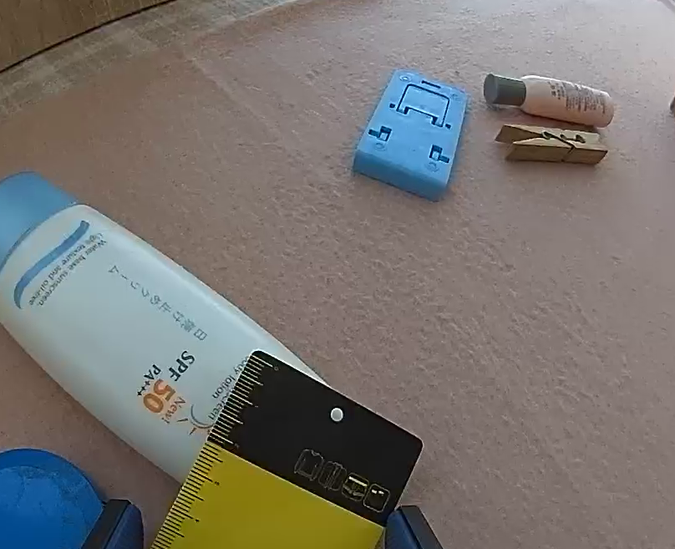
What is the distance between the camera and pixel column 9, row 93? Use a full sentence.
Answer: Pixel column 9, row 93 is at a depth of 0.212 m.
What's the depth to pixel column 351, row 116? Use a full sentence.
Answer: The range from the camera to pixel column 351, row 116 is 0.218 m.
Find the depth of pixel column 469, row 16. Use a full sentence.
Answer: The camera sees pixel column 469, row 16 at a depth of 0.298 m.
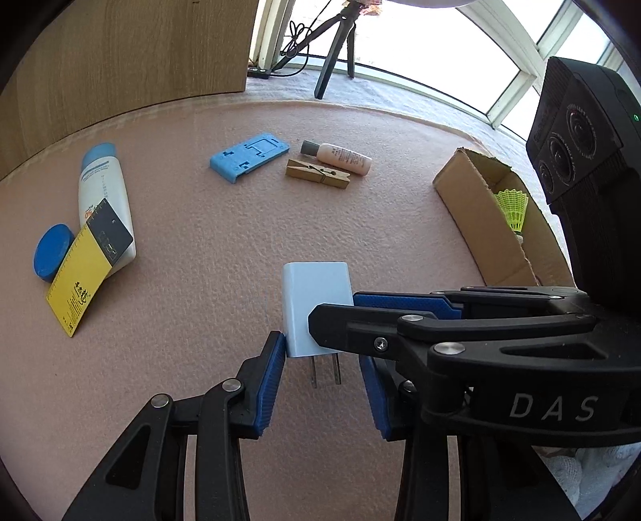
What is the distance between the camera and pixel column 285, row 125? Use a full sentence.
Answer: Pixel column 285, row 125 is at a depth of 0.252 m.
What's the depth to pixel column 506, row 199? Use a full sentence.
Answer: The range from the camera to pixel column 506, row 199 is 0.265 m.
Find the depth of pixel column 168, row 264. Use a full sentence.
Answer: The camera sees pixel column 168, row 264 at a depth of 0.149 m.
